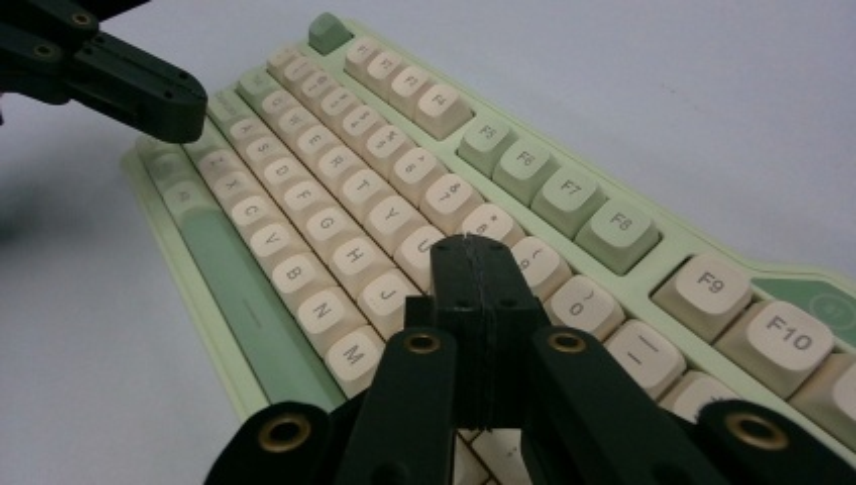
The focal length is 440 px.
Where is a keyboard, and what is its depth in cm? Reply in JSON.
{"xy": [354, 160], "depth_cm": 17.0}
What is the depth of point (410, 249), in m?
0.143
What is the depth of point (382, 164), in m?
0.166
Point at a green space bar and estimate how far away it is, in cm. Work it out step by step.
Position in the image: (293, 374)
Edges: (231, 329), (279, 300)
Apparent span = √((279 − 231)² + (329 − 300)²) = 56 px
Physical span ≈ 1.7 cm
Distance = focal length × physical span / apparent span = 440 × 1.7 / 56 = 13.4 cm
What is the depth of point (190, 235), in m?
0.167
